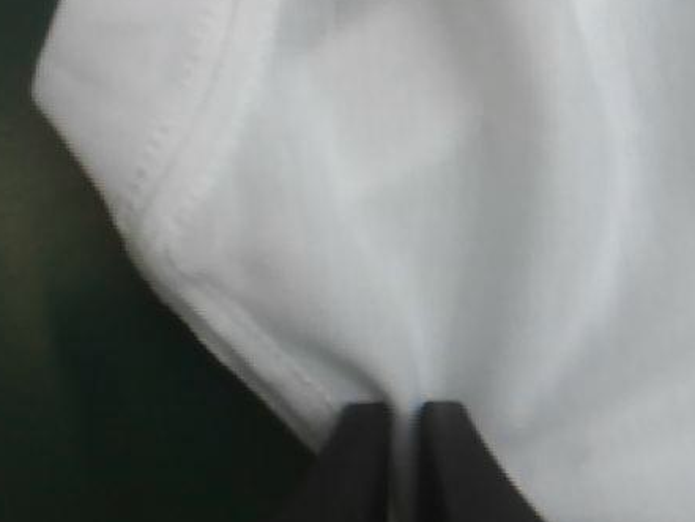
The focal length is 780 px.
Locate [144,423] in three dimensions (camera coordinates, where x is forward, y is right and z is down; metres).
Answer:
(0.129, -0.033, 0.026)

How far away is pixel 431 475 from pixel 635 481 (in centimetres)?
5.1

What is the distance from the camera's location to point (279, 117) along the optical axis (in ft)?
0.368

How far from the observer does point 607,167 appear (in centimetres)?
11.7

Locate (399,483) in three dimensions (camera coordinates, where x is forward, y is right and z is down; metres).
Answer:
(0.122, 0.008, 0.035)

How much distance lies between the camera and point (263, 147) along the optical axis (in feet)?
0.367

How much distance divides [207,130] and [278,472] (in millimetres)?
58

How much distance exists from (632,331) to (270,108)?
6.6 centimetres

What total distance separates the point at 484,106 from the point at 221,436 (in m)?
0.068

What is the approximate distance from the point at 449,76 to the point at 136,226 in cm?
5.0

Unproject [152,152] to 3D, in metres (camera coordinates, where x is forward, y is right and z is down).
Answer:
(0.110, -0.027, -0.015)

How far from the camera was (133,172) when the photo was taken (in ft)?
0.365

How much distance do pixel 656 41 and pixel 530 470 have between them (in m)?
0.071

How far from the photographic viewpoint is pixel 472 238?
0.119m

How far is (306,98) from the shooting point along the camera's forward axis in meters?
0.113

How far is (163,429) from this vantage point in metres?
0.130

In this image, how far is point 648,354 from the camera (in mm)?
124

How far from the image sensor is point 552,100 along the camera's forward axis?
11.2cm
